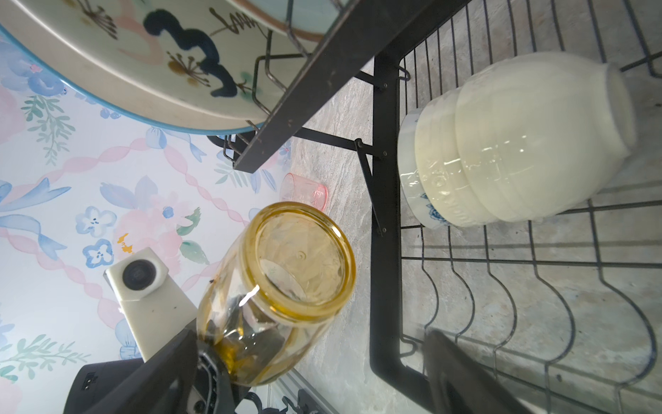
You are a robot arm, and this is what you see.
Tell me how far it is between the spot at pixel (105, 354) and the spot at pixel (382, 374). Use millimeters. Answer in JSON.
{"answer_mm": 623}

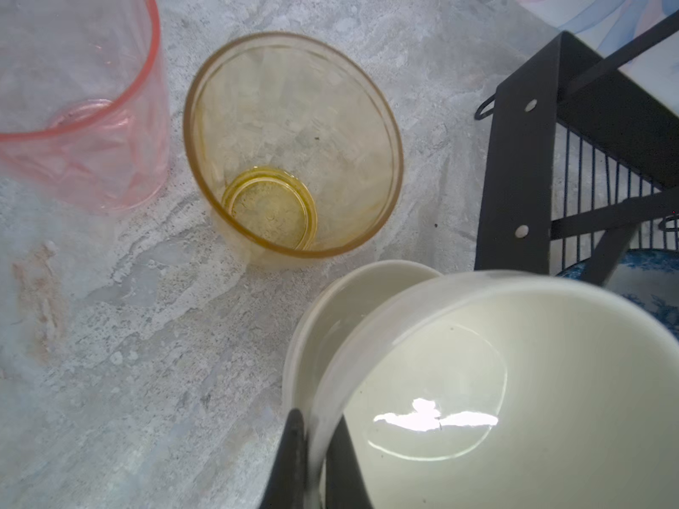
Tell me how far it is between the spot at pixel (123, 306) and the spot at pixel (321, 470). Use millimeters. Answer in JSON.
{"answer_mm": 138}

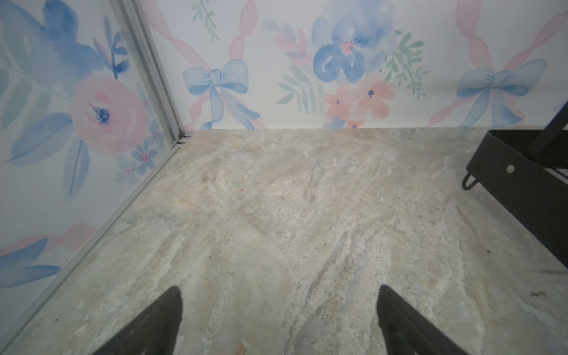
Tell me how far it is between the spot at pixel (483, 226) and the spot at pixel (250, 63). Use millimeters. Answer in JSON.
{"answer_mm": 439}

